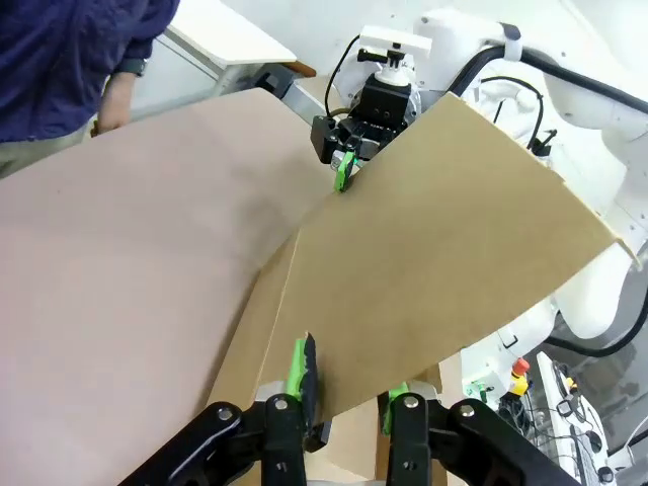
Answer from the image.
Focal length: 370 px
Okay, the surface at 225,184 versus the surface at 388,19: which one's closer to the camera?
surface at 225,184
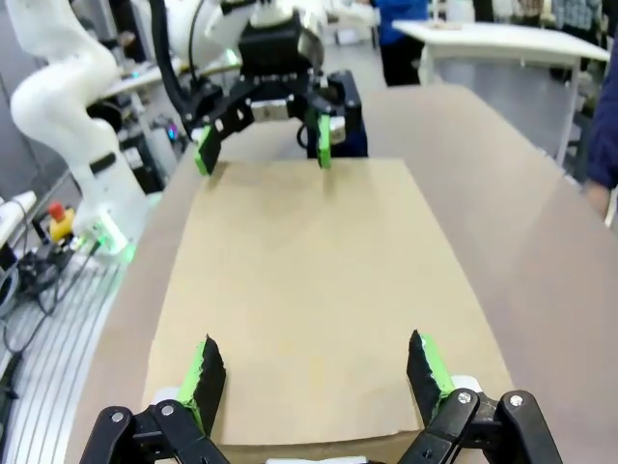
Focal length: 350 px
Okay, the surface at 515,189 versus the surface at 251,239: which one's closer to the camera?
surface at 251,239
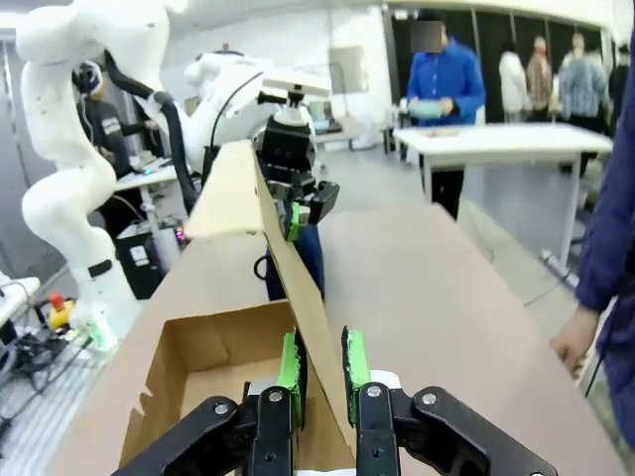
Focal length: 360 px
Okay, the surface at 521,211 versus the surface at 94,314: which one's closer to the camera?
surface at 94,314
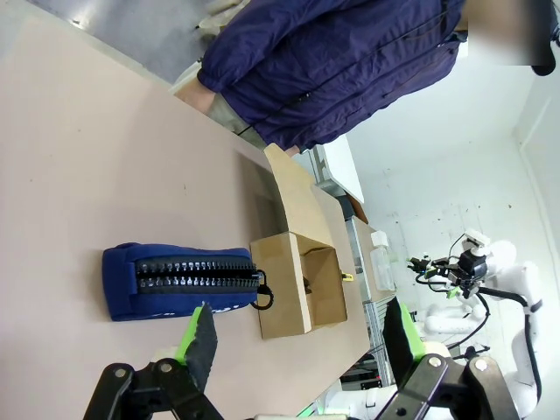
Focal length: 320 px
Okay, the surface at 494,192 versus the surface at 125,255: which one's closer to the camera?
surface at 125,255
